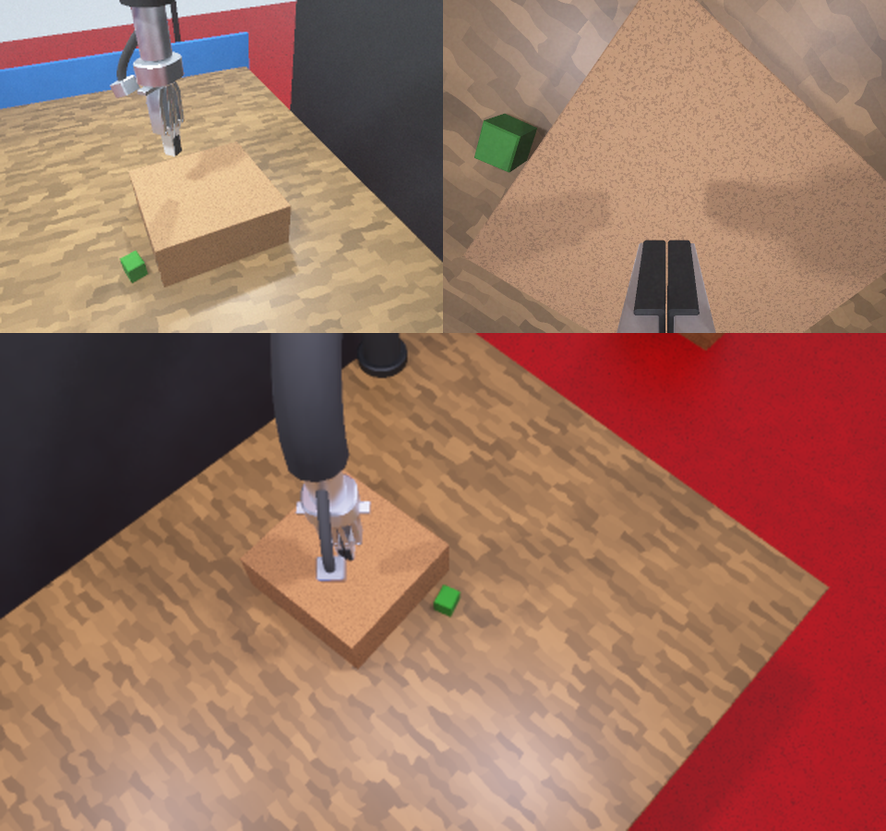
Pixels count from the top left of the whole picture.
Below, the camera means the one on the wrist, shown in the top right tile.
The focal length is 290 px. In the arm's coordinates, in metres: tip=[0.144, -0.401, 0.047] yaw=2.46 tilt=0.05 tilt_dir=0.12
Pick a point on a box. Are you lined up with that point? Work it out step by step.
Box: at (699, 178)
Where the gripper would land: (671, 186)
Gap right in the image ≈ 0.016 m
Gap up in the image ≈ 0.005 m
Image right, in the arm's axes = (cos(yaw), sin(yaw)) = (cos(2.46), sin(2.46)) = (-0.777, 0.630)
Image up, in the arm's axes = (-sin(yaw), cos(yaw)) = (-0.630, -0.777)
Move = gap right × image right + gap up × image up = 0.016 × (-0.777, 0.630) + 0.005 × (-0.630, -0.777) = (-0.016, 0.006) m
Target = tip + move = (0.144, -0.401) + (-0.016, 0.006) = (0.128, -0.395) m
Distance to move = √((-0.016)² + 0.006²) = 0.017 m
Lined up (within 0.02 m)? 0.017 < 0.02, so yes
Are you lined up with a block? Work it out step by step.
Block: at (505, 141)
Where the gripper would land: (671, 186)
Gap right in the image ≈ -0.125 m
Gap up in the image ≈ 0.010 m
Image right, in the arm's axes = (cos(yaw), sin(yaw)) = (cos(2.46), sin(2.46)) = (-0.777, 0.630)
Image up, in the arm's axes = (-sin(yaw), cos(yaw)) = (-0.630, -0.777)
Move = gap right × image right + gap up × image up = -0.125 × (-0.777, 0.630) + 0.010 × (-0.630, -0.777) = (0.091, -0.087) m
Target = tip + move = (0.144, -0.401) + (0.091, -0.087) = (0.235, -0.488) m
Distance to move = √(0.091² + (-0.087)²) = 0.126 m
Lined up (within 0.02 m)? 0.126 ≥ 0.02, so no
